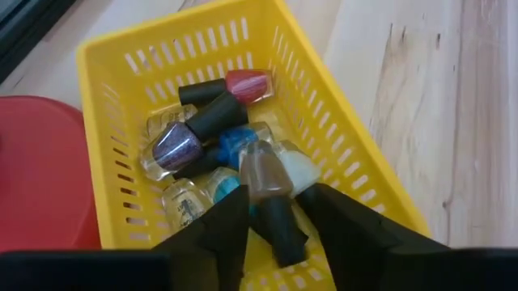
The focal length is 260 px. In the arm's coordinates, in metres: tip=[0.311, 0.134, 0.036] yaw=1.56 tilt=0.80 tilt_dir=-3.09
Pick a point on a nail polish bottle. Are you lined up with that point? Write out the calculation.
Nail polish bottle: at (186, 201)
Where the gripper would land if lowered straight down: (284, 203)
Gap right in the image ≈ -0.052 m
Gap up in the image ≈ 0.004 m
Image right, in the arm's axes = (cos(yaw), sin(yaw)) = (cos(1.56), sin(1.56)) = (0.011, 1.000)
Image up, in the arm's axes = (-sin(yaw), cos(yaw)) = (-1.000, 0.011)
Move = gap right · image right + gap up · image up = -0.052 · (0.011, 1.000) + 0.004 · (-1.000, 0.011) = (-0.005, -0.052) m
Target = tip + move = (0.311, 0.134) + (-0.005, -0.052) = (0.306, 0.082) m
Distance to move = √((-0.005)² + (-0.052)²) = 0.052 m
Lined up (within 0.02 m)? 0.052 ≥ 0.02, so no
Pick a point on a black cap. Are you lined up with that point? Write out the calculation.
Black cap: at (197, 94)
Where the gripper would land if lowered straight down: (284, 203)
Gap right in the image ≈ -0.053 m
Gap up in the image ≈ 0.073 m
Image right, in the arm's axes = (cos(yaw), sin(yaw)) = (cos(1.56), sin(1.56)) = (0.011, 1.000)
Image up, in the arm's axes = (-sin(yaw), cos(yaw)) = (-1.000, 0.011)
Move = gap right · image right + gap up · image up = -0.053 · (0.011, 1.000) + 0.073 · (-1.000, 0.011) = (-0.074, -0.052) m
Target = tip + move = (0.311, 0.134) + (-0.074, -0.052) = (0.237, 0.082) m
Distance to move = √((-0.074)² + (-0.052)²) = 0.090 m
Lined up (within 0.02 m)? 0.090 ≥ 0.02, so no
